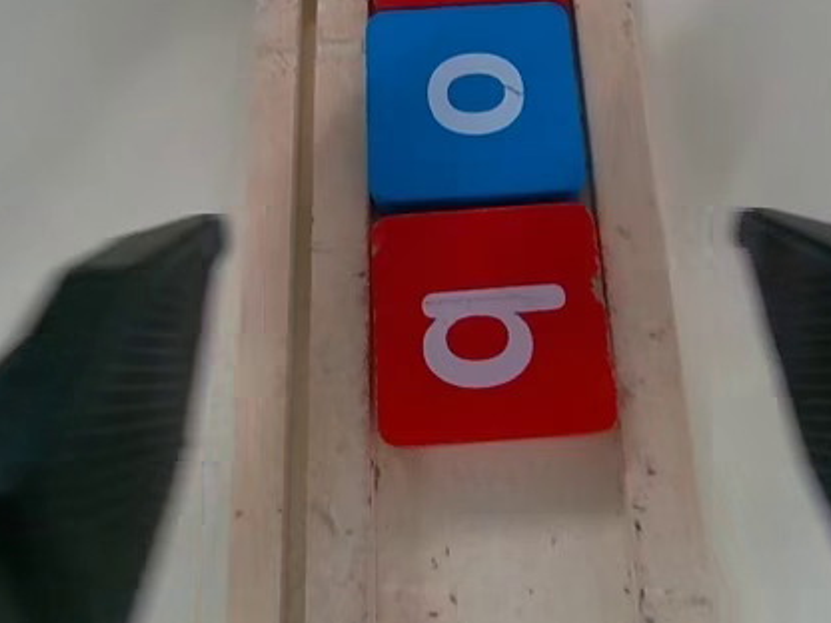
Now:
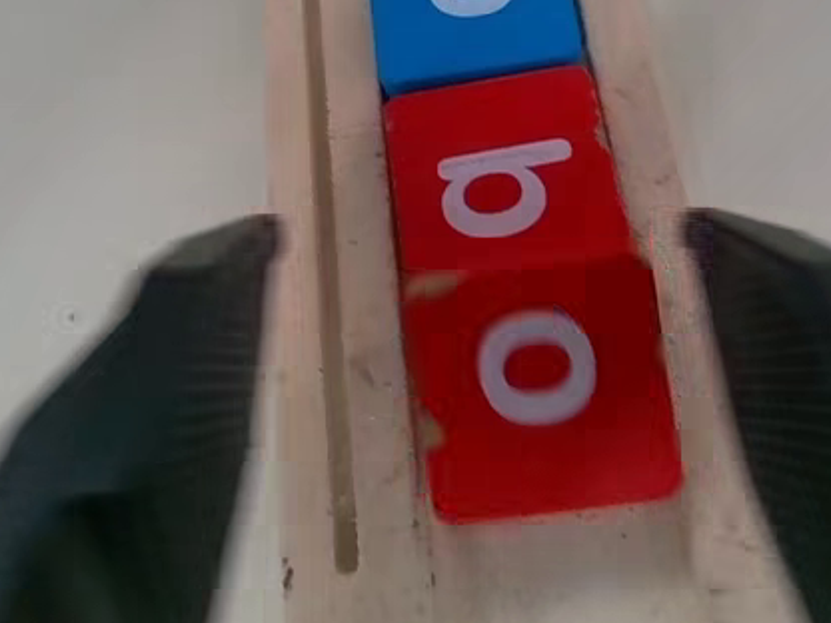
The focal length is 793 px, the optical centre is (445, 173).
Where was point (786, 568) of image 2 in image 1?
on the gripper
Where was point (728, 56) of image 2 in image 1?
[736, 175]
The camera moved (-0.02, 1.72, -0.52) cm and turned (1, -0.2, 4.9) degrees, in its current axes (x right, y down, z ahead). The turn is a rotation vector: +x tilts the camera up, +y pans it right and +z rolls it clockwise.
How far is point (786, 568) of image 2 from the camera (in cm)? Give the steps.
Match in image 1: it moves with the camera, so can't triangulate
Estimated depth ≈ 7.8 cm
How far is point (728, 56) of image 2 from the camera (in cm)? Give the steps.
Match in image 1: (736, 175)
Lens distortion: small
With the camera's turn undone = (736, 175) rotated by (-1, 0.2, -4.9) degrees = (739, 164)
Disparity in y = 164 - 56 = 108 px
Pixels from centre = 164 - 173 = -9 px
Depth = (focal length * move down - pixels from centre * move ahead) / disparity = (793 * 1.72 - (-9) * (-0.52)) / 108 = (1363.96 - 4.68) / 108 = 1359.28 / 108 = 12.6 cm
